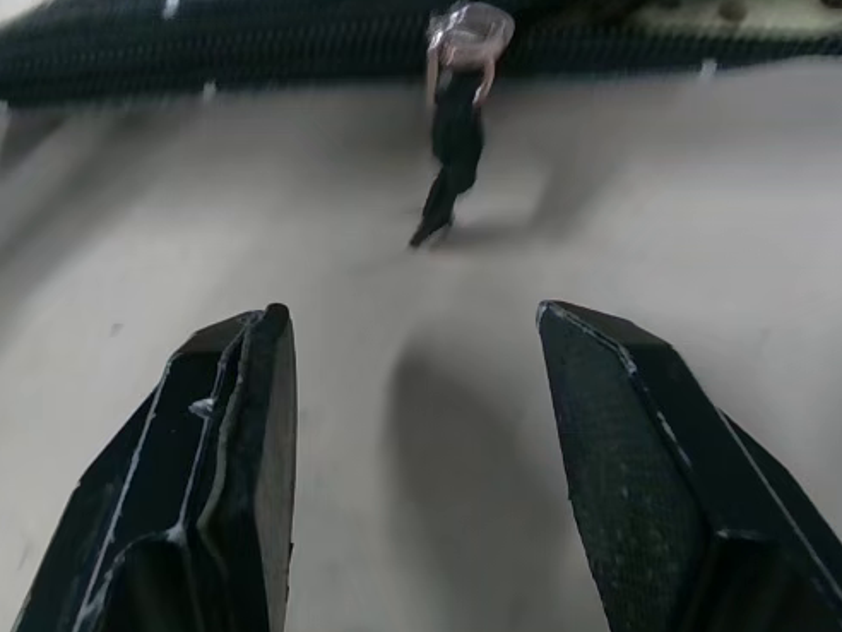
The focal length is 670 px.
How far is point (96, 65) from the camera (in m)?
0.139
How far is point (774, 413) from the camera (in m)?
0.107
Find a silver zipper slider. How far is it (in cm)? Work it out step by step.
Position in the image: (471, 33)
Opposite edges: (429, 54), (499, 57)
Size in the image = √((499 − 429)² + (57 − 54)²) = 70 px
Actual size ≈ 1.1 cm
Depth = focal length × actual size ÷ size in the image = 670 × 1.1 ÷ 70 = 10.5 cm
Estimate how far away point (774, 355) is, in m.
0.112
